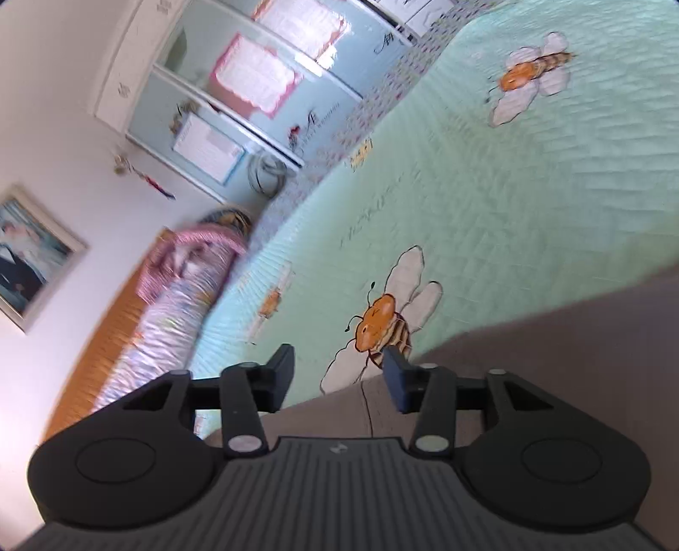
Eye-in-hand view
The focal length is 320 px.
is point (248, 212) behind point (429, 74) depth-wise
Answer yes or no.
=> Yes.
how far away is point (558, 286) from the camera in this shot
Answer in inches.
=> 5.5
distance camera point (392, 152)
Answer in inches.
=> 19.5
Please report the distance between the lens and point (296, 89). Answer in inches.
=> 80.8
